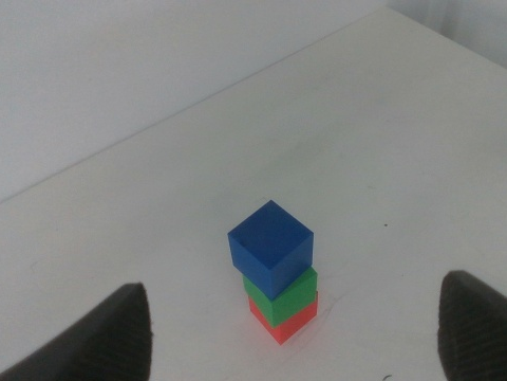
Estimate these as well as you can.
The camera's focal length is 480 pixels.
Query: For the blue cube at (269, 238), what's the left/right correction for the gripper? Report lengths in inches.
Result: Probably 0.6 in to the left.
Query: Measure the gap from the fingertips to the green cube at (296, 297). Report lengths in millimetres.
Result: About 313 mm.
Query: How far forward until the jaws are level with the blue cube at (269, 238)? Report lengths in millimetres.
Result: About 240 mm.
